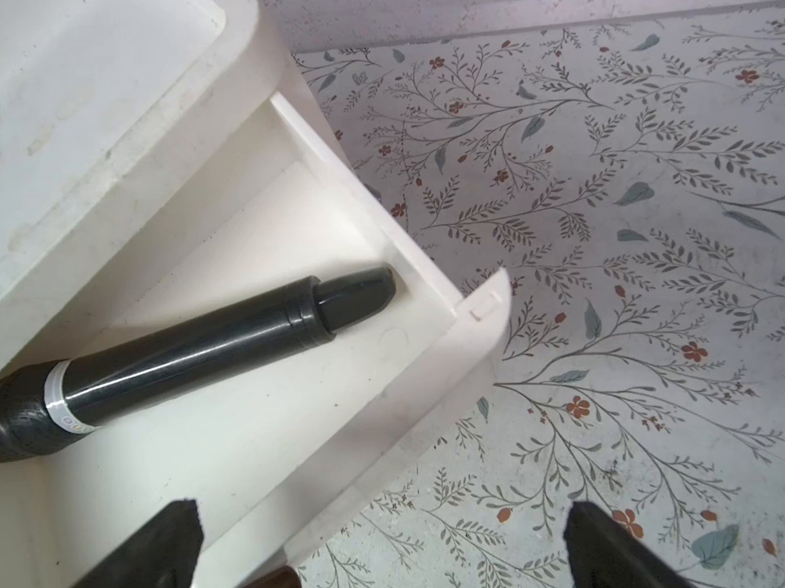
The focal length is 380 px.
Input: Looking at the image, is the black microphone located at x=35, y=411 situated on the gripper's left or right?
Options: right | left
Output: left
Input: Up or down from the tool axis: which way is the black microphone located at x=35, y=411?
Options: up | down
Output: down
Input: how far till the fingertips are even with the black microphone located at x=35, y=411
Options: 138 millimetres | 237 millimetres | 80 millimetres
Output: 80 millimetres
